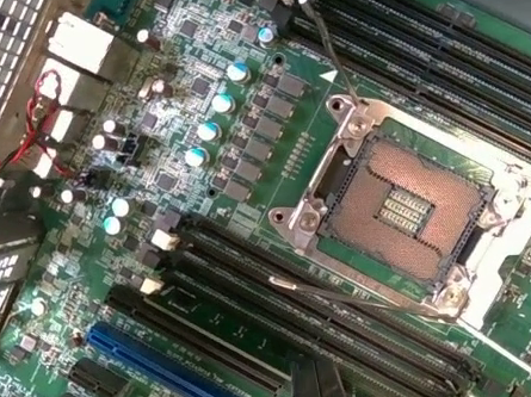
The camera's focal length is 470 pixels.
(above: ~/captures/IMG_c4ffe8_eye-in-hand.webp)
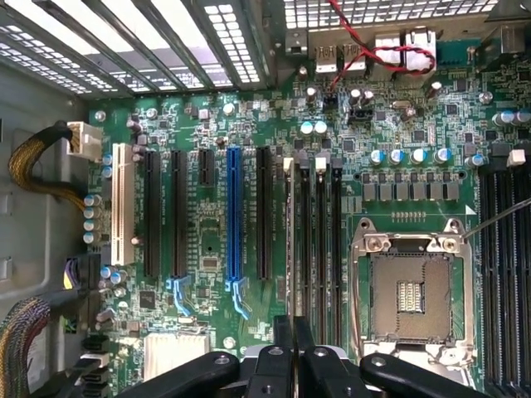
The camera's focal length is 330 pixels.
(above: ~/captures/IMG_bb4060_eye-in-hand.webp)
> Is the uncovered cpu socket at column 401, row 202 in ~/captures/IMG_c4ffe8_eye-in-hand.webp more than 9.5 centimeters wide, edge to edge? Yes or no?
no
